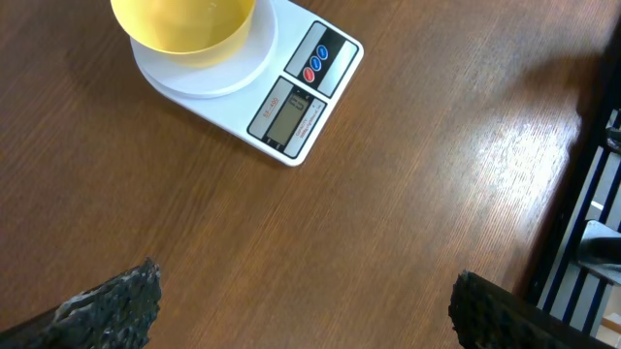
* **pre-approach gripper alignment for the scale at 268,95:** Left by 4.2 cm, up by 0.6 cm
* **the scale at 268,95 distance along gripper axis:** 24.3 cm
